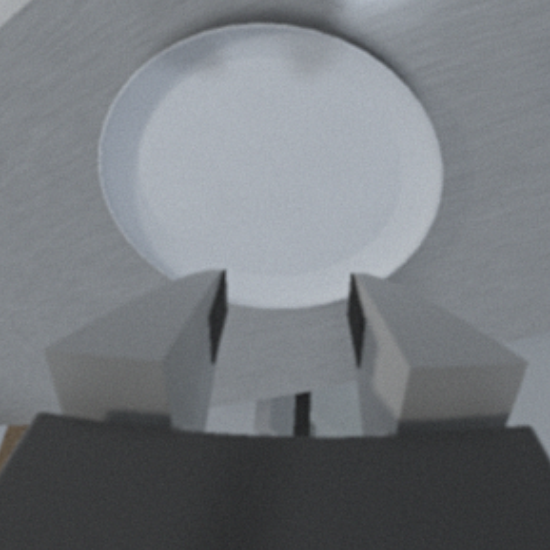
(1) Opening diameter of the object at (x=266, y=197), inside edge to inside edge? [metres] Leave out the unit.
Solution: 0.261
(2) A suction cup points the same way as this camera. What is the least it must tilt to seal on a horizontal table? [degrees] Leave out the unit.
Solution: 47
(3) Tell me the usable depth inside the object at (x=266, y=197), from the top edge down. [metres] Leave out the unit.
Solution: 0.017
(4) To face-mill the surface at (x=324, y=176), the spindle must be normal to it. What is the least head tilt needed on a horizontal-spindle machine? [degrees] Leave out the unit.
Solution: 90
